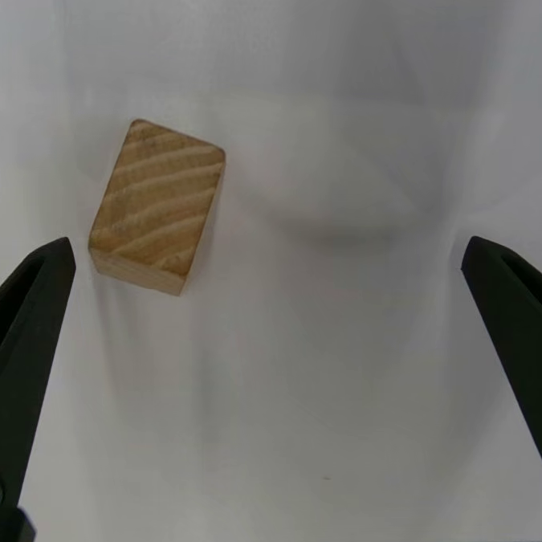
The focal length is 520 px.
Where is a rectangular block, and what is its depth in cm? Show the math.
Position in the image: (156, 205)
Opposite edges: (105, 190), (205, 226)
Apparent span = √((205 - 105)² + (226 - 190)²) = 106 px
True span ≈ 2.6 cm
Distance from the camera = focal length · true span / apparent span = 520 · 2.6 / 106 = 12.8 cm
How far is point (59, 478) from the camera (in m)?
0.220
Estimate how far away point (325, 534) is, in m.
0.222
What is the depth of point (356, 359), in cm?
16.8
